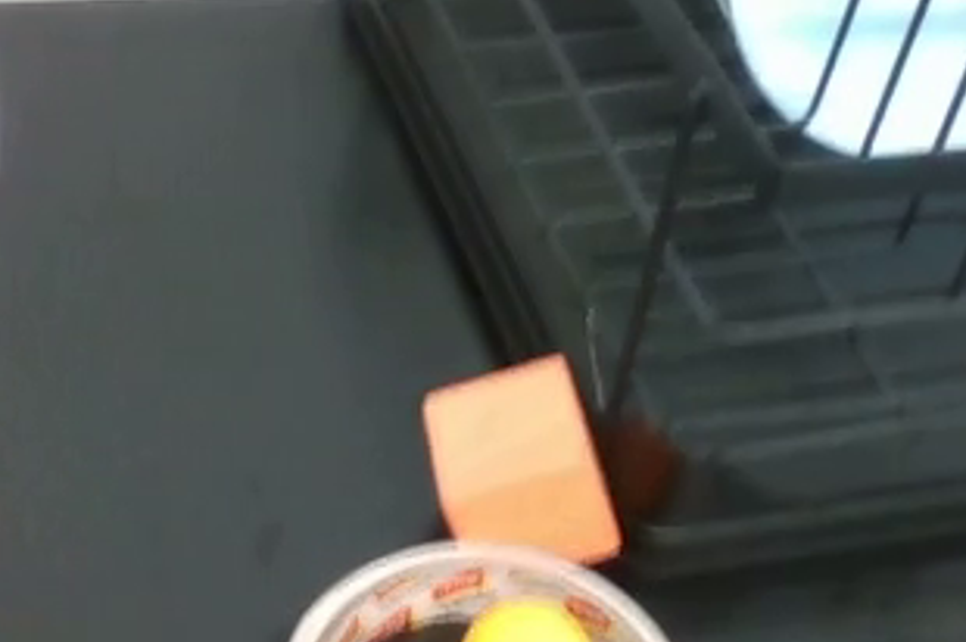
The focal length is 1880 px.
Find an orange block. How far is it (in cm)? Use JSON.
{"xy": [515, 465], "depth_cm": 47.2}
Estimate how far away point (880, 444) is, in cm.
52.5
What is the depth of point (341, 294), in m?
0.56
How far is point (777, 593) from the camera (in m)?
0.50
